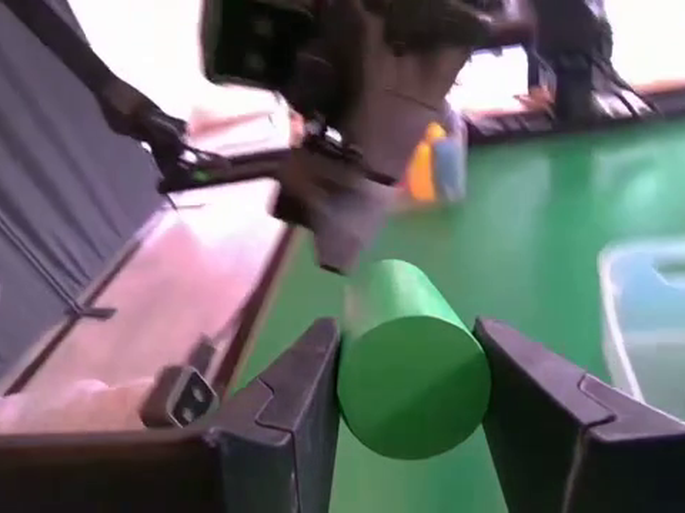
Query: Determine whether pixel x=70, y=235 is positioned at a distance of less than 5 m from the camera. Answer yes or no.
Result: yes
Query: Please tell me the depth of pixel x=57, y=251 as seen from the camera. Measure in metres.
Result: approximately 2.10 m
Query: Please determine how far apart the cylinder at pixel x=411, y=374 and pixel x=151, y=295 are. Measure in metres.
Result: approximately 2.17 m
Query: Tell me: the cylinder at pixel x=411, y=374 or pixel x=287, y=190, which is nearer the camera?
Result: the cylinder at pixel x=411, y=374
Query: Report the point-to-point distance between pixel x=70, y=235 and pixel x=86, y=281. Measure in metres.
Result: approximately 0.22 m
